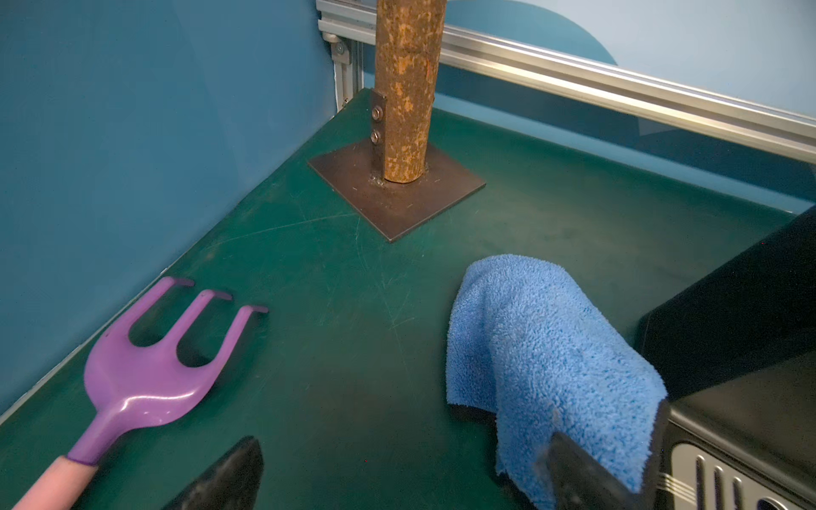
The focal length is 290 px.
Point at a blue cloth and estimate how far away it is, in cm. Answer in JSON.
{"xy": [539, 349], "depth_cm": 13.3}
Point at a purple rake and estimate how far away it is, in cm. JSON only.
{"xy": [145, 379], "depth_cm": 15.2}
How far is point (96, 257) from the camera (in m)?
0.210
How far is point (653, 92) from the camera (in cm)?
31.1
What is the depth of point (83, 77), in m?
0.179
